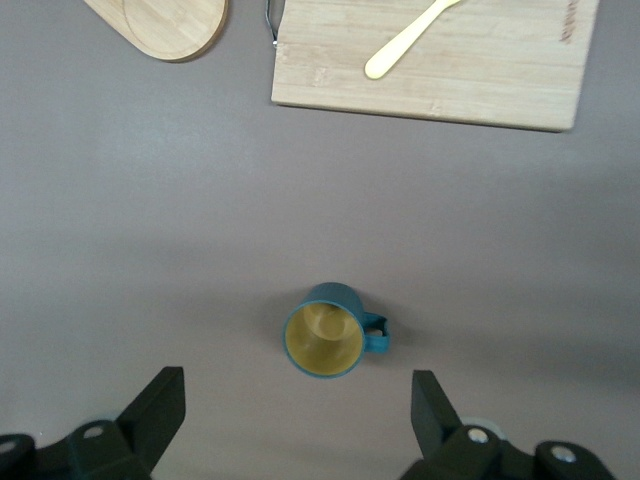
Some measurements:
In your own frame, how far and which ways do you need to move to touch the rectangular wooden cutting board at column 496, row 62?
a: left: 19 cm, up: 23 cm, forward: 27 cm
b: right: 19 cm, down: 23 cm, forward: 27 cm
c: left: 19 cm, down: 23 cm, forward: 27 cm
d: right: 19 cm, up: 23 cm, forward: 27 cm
d
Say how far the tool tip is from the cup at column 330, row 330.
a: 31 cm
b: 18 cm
a
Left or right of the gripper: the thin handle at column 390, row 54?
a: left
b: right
b
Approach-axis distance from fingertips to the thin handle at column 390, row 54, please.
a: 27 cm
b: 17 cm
a
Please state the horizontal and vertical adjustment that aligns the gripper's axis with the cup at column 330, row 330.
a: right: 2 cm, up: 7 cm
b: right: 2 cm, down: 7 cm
b
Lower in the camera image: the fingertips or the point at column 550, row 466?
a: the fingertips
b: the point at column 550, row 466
b
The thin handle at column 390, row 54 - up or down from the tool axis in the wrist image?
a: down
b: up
b
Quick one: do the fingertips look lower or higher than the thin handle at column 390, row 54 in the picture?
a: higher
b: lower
b
